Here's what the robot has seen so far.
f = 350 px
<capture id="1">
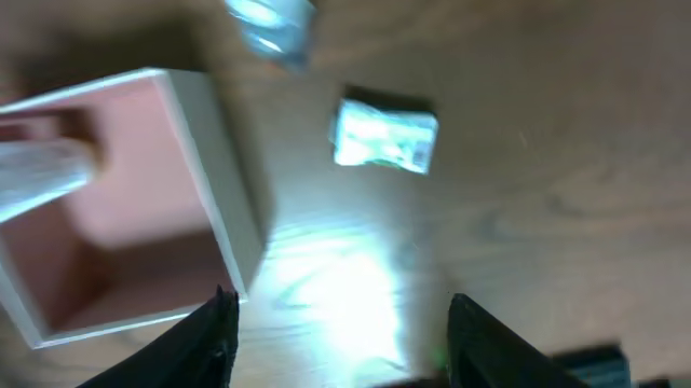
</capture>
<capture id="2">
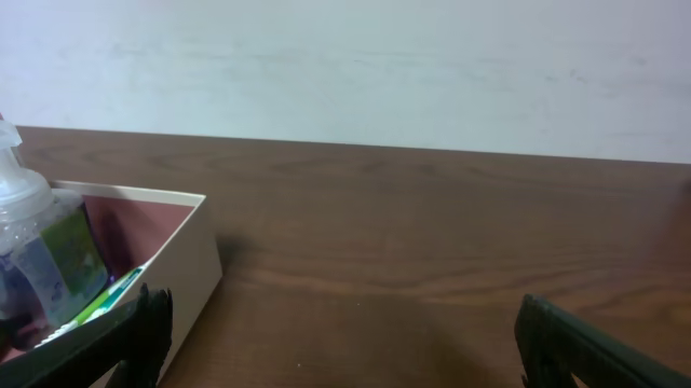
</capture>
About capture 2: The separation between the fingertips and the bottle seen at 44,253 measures 25.2 centimetres.
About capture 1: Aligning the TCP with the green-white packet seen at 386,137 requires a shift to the right.
